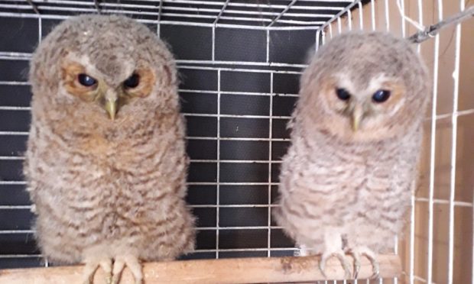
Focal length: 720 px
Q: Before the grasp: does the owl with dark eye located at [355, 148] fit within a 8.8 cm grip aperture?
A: no
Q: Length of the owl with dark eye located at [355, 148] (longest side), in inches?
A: around 9.8 in
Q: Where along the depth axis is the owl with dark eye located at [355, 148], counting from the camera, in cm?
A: around 73.8 cm
